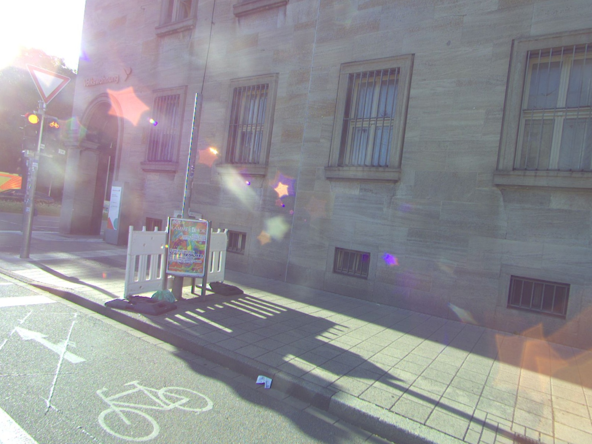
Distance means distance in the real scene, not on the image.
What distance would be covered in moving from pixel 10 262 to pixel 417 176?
879cm

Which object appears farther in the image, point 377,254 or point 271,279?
point 271,279

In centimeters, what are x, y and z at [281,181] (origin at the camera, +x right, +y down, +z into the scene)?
(-33, -91, 867)

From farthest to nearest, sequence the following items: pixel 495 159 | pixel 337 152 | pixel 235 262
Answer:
pixel 235 262, pixel 337 152, pixel 495 159

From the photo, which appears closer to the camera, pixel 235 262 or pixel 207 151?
pixel 235 262

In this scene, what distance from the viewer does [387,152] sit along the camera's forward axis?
727 cm

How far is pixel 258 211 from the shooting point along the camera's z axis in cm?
901

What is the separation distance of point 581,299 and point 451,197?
249cm

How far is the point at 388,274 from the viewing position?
701 cm

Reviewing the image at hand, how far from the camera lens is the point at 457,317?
6223mm

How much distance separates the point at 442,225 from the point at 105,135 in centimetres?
1367

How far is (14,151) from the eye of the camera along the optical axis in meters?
37.2

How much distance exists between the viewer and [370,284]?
7185mm

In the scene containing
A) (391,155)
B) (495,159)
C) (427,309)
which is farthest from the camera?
(391,155)

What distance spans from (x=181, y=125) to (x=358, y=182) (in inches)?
237

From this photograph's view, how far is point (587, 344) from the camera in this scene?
5147 mm

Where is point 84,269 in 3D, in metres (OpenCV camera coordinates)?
(-4.51, 0.99, 8.12)

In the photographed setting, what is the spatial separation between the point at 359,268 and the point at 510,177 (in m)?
3.29

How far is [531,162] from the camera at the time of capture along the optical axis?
19.8 feet

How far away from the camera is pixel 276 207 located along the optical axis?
8.72 meters

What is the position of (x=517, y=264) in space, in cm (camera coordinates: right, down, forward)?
(364, 67, 576)

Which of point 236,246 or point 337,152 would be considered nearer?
point 337,152

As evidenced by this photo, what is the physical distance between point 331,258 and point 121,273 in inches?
174
